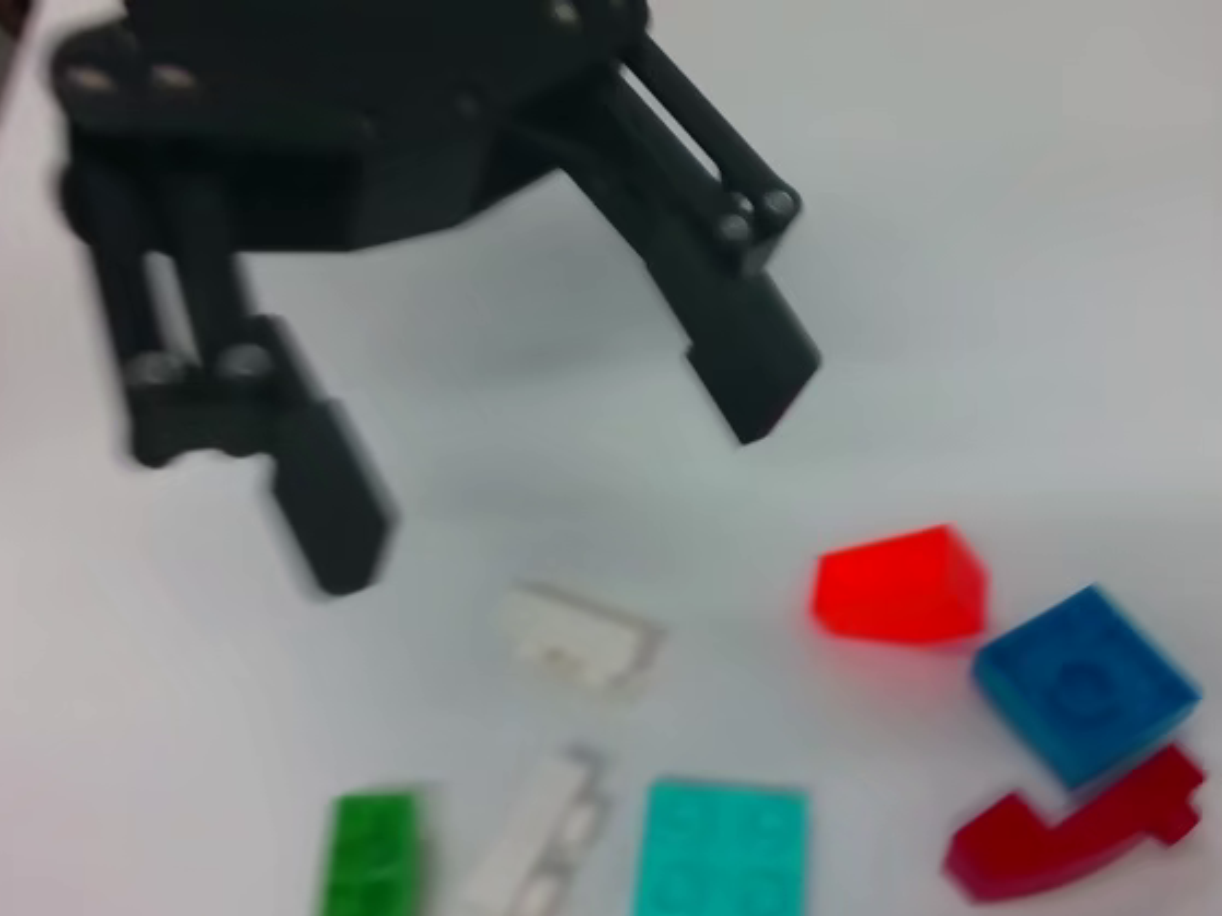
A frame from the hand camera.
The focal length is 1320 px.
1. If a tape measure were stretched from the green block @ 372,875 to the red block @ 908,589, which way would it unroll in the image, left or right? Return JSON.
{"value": "right"}
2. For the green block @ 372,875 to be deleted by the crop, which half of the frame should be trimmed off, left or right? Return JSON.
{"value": "left"}
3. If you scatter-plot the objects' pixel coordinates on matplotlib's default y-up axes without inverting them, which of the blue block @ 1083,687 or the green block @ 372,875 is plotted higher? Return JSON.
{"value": "the green block"}
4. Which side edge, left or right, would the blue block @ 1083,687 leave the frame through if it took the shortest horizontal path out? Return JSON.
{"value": "right"}
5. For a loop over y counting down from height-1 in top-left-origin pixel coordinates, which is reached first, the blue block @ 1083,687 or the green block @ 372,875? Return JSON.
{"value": "the green block"}
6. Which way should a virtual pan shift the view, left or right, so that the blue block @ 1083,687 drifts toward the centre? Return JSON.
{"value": "right"}
